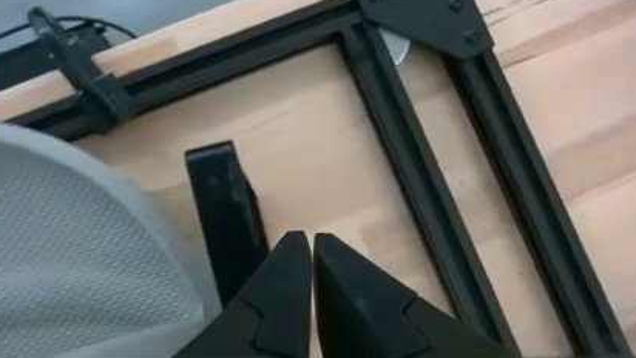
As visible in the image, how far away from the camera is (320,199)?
28.8 cm

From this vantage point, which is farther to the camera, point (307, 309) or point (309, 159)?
point (309, 159)

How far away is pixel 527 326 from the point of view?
291 millimetres

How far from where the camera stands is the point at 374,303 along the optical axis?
0.247 feet

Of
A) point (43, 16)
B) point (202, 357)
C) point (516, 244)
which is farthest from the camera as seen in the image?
point (516, 244)

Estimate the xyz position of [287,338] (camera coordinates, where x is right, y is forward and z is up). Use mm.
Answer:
(-4, 63, -20)

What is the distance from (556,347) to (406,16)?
20.2 centimetres

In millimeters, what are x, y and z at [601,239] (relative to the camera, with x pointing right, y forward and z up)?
(163, 305, -35)

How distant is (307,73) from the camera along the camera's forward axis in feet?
0.961

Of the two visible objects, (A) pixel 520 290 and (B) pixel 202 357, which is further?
(A) pixel 520 290

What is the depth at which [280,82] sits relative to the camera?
29.1 centimetres

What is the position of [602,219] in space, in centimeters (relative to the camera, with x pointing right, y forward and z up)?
(16.5, 30.6, -2.4)

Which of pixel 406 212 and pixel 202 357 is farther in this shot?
pixel 406 212

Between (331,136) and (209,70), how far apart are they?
7.9 centimetres

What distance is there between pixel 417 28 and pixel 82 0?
1071 millimetres

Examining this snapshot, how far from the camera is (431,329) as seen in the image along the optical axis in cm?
6.8

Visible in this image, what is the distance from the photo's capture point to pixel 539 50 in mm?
312

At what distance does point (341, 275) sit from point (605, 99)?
0.952 feet

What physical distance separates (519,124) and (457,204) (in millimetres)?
56

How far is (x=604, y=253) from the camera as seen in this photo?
0.999ft

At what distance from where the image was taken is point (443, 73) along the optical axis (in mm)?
301

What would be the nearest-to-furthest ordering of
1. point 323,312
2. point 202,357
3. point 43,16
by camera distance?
point 202,357, point 323,312, point 43,16

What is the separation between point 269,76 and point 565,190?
186 mm
